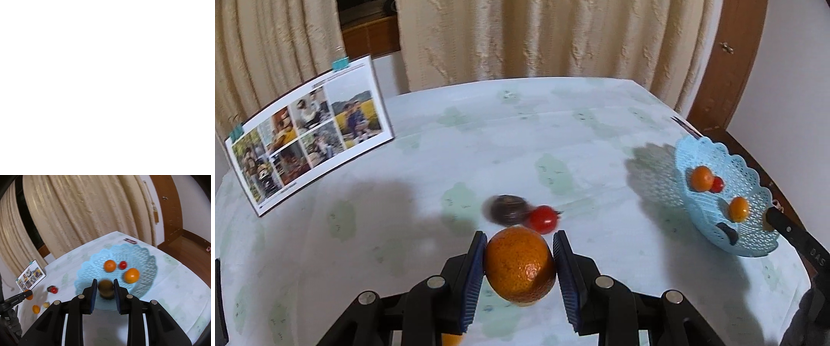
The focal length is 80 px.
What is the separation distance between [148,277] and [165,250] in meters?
1.550

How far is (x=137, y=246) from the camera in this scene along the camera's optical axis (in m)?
0.228

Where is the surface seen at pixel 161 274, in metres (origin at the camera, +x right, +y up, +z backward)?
(0.152, -0.036, -0.176)

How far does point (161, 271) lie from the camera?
7.20 inches

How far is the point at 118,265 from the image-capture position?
262mm

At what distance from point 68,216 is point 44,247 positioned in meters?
0.462

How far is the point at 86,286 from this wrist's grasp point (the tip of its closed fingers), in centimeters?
9.9

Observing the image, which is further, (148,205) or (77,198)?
(148,205)

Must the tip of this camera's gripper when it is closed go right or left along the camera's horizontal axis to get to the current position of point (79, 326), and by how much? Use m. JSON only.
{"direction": "left", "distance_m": 0.019}

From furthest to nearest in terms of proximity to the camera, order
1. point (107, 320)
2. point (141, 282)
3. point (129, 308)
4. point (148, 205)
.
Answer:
point (148, 205) → point (141, 282) → point (107, 320) → point (129, 308)

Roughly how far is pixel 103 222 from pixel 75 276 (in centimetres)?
64.8

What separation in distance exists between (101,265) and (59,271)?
11.34 inches

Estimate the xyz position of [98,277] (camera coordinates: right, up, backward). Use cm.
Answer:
(-1.9, -5.2, -25.2)

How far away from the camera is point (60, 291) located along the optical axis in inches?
10.70

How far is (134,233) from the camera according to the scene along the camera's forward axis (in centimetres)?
81.0

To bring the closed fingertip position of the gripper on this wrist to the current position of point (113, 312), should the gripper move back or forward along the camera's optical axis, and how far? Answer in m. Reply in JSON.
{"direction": "forward", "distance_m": 0.025}

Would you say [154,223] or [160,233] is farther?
[160,233]

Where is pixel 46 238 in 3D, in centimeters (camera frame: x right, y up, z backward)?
(-54.9, 21.0, -59.1)

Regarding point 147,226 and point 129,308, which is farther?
point 147,226

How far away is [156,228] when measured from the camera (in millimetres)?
1003

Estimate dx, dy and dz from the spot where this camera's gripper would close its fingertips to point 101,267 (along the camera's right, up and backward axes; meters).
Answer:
(-0.012, 0.015, -0.144)

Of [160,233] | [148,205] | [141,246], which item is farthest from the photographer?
[160,233]

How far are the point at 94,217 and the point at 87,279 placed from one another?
577 millimetres

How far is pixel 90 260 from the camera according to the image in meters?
0.268

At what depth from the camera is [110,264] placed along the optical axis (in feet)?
0.790

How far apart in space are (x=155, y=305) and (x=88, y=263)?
0.231m

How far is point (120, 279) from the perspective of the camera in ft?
0.721
